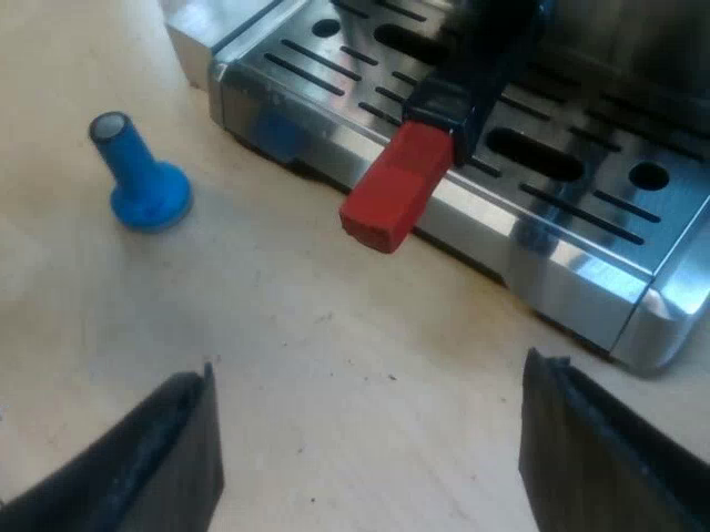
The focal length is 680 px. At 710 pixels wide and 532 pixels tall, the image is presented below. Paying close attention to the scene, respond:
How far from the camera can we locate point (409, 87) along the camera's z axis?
0.395 metres

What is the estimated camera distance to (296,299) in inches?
15.38

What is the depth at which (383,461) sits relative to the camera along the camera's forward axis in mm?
333

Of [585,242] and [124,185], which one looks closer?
[585,242]

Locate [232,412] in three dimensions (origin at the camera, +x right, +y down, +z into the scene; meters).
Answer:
(-0.070, 0.071, 0.357)

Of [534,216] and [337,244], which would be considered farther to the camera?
[337,244]

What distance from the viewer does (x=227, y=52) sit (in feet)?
1.427

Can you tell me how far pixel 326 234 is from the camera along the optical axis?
0.414m

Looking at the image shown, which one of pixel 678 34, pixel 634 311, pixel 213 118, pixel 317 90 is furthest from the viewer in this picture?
pixel 213 118

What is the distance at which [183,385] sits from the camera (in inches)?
4.25

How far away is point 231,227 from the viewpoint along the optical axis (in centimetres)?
42.6

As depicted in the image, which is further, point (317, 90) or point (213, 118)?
point (213, 118)

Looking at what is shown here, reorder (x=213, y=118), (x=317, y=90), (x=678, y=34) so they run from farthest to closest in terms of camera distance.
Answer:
1. (x=213, y=118)
2. (x=317, y=90)
3. (x=678, y=34)

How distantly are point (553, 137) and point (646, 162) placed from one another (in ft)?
0.157

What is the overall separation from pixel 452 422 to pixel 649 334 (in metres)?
0.102

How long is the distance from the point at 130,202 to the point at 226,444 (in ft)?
0.559

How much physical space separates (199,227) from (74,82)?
19.1 centimetres

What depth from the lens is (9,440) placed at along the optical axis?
36.4 cm

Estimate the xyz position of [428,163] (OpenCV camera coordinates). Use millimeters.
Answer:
(22, -40, 237)

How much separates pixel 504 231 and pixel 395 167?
0.120 metres

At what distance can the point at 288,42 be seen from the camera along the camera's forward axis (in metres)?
0.430

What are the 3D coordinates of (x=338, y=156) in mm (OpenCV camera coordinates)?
(-15, -71, 394)
